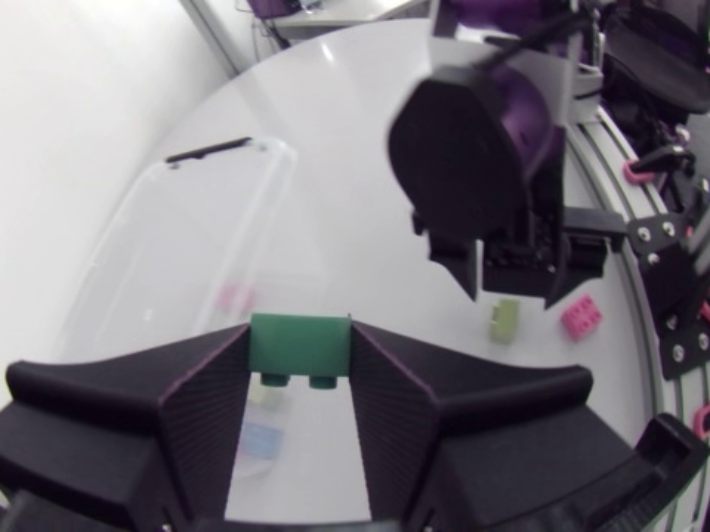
Which of these two is further from the camera: the spot at (x=234, y=95), the spot at (x=400, y=318)?
Checking the spot at (x=234, y=95) against the spot at (x=400, y=318), the farther from the camera turns out to be the spot at (x=234, y=95).
Can you tell if the spot at (x=555, y=217) is more than 380 millimeters away from the camera?
no
Find out if the spot at (x=317, y=290) is farther than 600 millimeters from the camera
no
